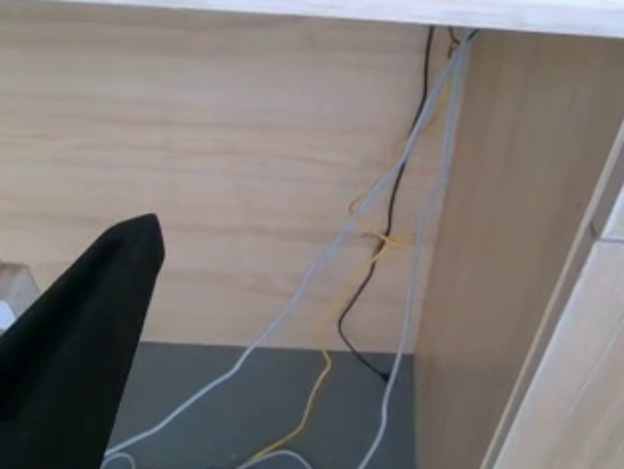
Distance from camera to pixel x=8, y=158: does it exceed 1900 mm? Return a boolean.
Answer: False
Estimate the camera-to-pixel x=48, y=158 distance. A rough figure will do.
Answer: 1013 mm
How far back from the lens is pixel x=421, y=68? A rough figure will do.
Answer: 842 mm
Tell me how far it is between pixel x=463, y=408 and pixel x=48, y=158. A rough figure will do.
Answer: 690 mm
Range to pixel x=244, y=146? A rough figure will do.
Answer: 958 mm
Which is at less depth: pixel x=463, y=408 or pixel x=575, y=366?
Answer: Pixel x=575, y=366
